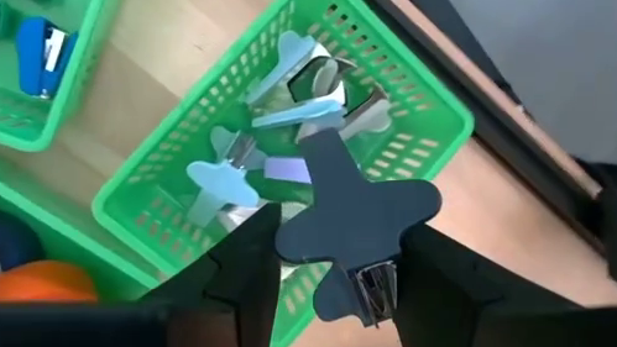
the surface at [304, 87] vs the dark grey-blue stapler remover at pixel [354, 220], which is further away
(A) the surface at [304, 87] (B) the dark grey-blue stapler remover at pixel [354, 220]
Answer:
A
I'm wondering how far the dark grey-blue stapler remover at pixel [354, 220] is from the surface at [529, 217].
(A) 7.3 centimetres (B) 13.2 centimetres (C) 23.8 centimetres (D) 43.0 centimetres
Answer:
C
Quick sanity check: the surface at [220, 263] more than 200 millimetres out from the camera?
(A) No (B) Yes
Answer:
A
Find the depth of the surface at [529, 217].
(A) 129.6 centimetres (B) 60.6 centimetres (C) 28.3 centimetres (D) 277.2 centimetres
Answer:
C
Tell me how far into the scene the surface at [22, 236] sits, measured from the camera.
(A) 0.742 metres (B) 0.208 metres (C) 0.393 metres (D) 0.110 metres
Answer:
B
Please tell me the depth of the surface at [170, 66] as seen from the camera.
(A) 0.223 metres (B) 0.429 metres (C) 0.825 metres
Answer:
A
